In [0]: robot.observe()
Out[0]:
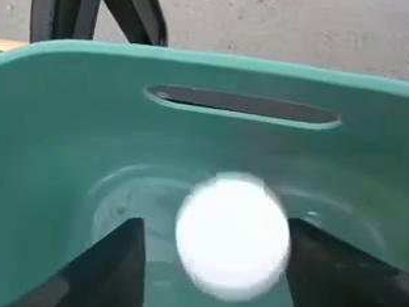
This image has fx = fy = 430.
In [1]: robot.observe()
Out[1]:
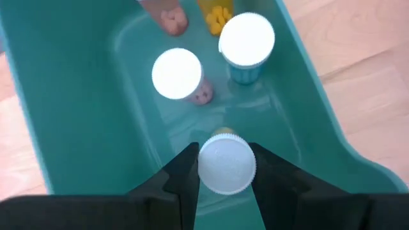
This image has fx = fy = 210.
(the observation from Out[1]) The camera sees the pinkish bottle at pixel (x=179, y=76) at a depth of 103 mm.
